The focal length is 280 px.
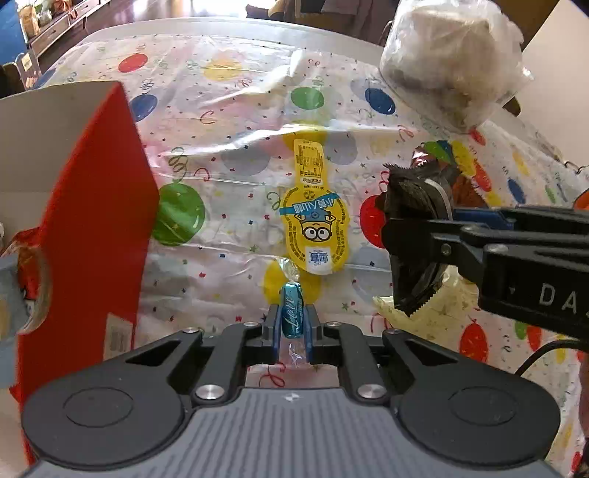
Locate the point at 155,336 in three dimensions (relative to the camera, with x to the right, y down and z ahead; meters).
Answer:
(-0.086, 0.058, 0.153)

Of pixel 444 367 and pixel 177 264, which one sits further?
pixel 177 264

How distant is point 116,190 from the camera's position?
0.379ft

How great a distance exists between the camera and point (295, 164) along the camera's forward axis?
0.735 ft

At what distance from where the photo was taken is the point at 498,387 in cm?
4.9

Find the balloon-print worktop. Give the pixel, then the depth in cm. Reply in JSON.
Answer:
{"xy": [228, 154], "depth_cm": 21.7}

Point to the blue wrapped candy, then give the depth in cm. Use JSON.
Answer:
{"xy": [292, 313], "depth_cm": 12.7}

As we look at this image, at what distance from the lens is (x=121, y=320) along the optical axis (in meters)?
0.131

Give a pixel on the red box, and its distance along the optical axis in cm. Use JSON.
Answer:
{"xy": [85, 221], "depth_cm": 8.9}

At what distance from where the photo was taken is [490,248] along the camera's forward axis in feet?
0.217

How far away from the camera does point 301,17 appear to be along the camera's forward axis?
4.207 ft

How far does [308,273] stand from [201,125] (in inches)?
6.39

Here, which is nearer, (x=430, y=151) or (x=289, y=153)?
(x=289, y=153)

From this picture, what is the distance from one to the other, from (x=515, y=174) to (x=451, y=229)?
0.385m

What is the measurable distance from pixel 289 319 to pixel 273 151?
0.153 metres

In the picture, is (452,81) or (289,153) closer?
(289,153)

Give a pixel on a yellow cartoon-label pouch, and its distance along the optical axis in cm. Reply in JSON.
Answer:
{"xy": [315, 224], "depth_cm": 19.8}

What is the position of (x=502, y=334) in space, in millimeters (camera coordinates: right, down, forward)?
(213, 90, 206)

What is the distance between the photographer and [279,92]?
0.861ft

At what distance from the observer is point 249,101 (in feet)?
0.815

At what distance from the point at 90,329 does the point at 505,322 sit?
0.335m
